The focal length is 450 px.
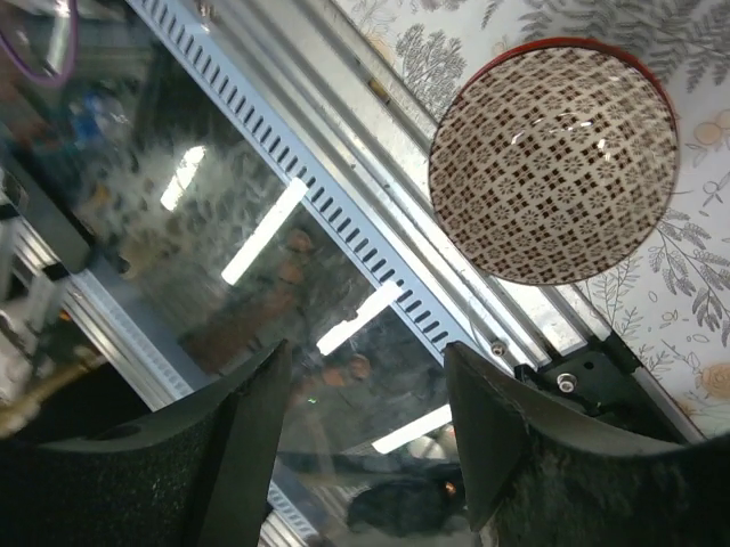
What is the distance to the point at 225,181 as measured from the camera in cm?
41.1

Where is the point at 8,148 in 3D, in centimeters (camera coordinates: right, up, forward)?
(-44.4, 16.0, 54.3)

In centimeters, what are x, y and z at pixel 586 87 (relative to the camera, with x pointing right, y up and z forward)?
(9.8, 8.7, 20.0)

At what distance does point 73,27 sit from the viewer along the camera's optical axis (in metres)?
0.420

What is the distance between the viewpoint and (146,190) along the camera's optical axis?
464 mm

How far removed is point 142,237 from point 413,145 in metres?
0.341

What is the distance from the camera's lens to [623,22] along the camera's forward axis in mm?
238

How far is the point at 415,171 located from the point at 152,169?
0.282 m

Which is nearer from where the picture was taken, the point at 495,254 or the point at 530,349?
the point at 495,254

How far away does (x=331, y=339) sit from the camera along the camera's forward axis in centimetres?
43.0

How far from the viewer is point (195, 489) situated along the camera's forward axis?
69 millimetres

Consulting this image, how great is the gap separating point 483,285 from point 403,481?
0.815ft

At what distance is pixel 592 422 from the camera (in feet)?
0.234

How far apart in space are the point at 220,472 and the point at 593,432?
0.206 ft

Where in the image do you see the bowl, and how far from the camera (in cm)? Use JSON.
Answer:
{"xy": [556, 165], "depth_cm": 21.2}

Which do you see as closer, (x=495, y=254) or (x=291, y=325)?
(x=495, y=254)

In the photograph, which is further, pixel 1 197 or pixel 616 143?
pixel 1 197

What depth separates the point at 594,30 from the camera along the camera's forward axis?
9.65 inches
